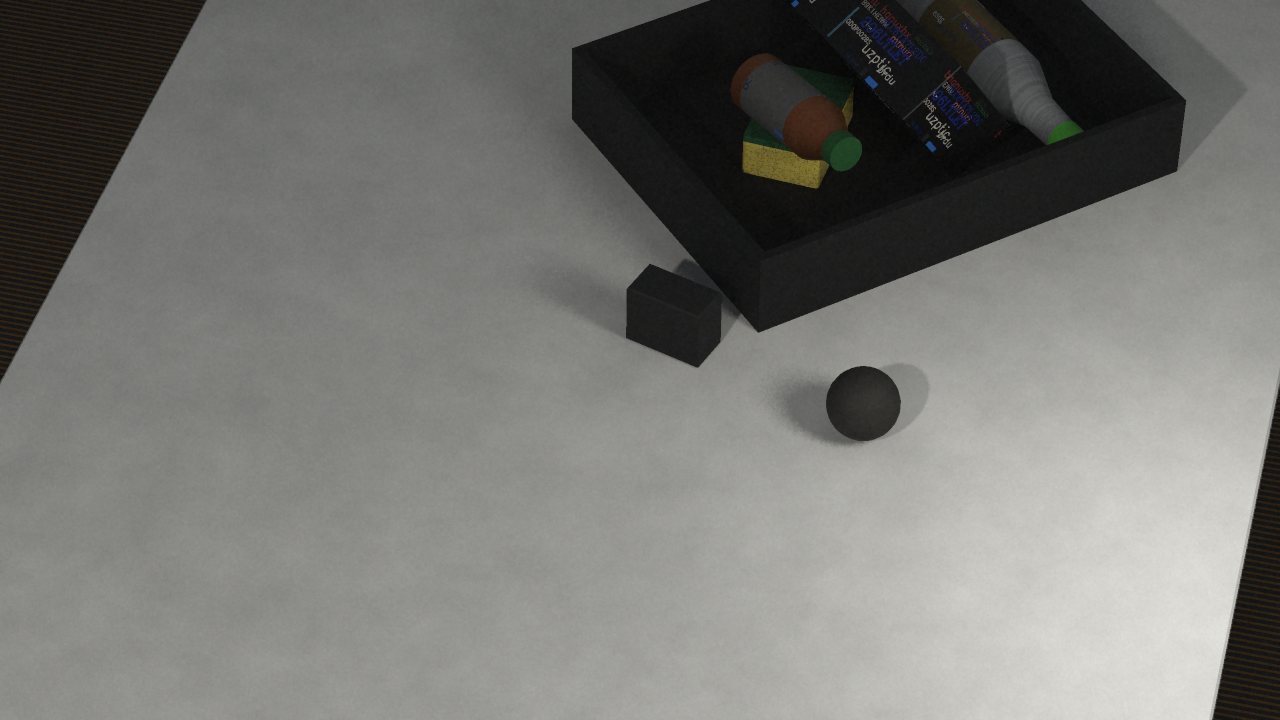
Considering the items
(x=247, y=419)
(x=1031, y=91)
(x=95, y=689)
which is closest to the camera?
(x=95, y=689)

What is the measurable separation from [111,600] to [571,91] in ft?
2.21

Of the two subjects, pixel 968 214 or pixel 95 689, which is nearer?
pixel 95 689

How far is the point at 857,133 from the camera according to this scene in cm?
333.5

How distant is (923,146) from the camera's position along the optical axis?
330.4 centimetres

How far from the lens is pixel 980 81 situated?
10.895 feet

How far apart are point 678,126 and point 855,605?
1.824 ft

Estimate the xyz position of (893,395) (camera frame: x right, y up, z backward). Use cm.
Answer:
(19.1, -2.7, -304.4)

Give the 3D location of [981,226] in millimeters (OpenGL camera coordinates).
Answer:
(272, 106, -3221)

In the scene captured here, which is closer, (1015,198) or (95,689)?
(95,689)

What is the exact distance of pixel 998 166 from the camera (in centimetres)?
319.4

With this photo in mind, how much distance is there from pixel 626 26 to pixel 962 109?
0.34 m

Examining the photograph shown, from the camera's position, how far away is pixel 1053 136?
3.27 m

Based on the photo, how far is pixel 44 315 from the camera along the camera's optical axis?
3.17m

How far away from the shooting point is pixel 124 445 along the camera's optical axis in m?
3.06

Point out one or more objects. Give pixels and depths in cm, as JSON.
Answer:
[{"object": "block", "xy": [673, 315], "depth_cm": 310.7}, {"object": "bottle", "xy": [995, 64], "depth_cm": 331.4}]

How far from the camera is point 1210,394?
122.56 inches

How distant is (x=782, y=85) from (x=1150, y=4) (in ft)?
1.36
